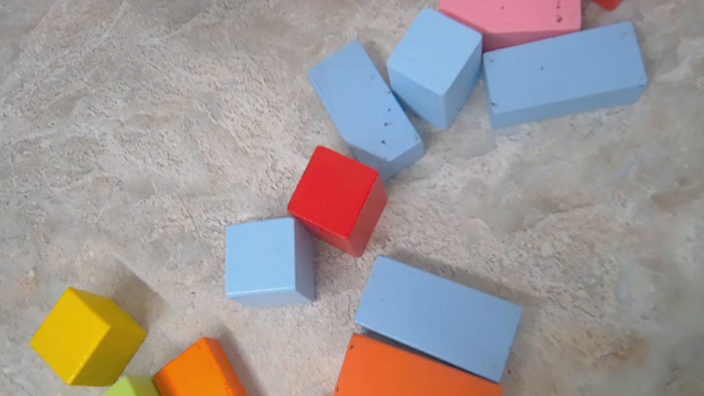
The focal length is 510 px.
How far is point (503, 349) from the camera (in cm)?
19.7
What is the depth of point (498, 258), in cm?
22.1
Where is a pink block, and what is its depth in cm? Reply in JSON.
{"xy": [522, 8], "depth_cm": 23.1}
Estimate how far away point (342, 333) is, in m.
0.229
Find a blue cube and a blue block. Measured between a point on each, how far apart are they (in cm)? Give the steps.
Blue cube: at (268, 249), depth ≈ 21.5 cm
Blue block: at (461, 326), depth ≈ 20.3 cm
Offset across the image ≈ 8.3 cm
Depth offset = 21.5 − 20.3 = 1.2 cm
Distance = √(offset across the image² + depth offset²) = √(8.3² + 1.2²) = 8.4 cm
